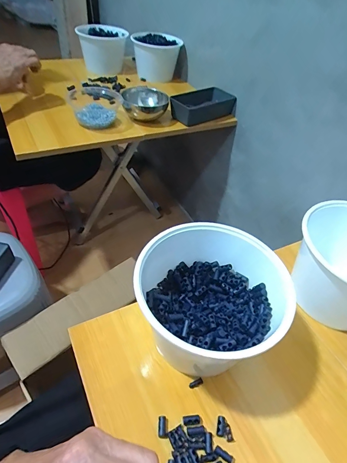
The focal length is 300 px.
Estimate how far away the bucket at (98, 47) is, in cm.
100.3
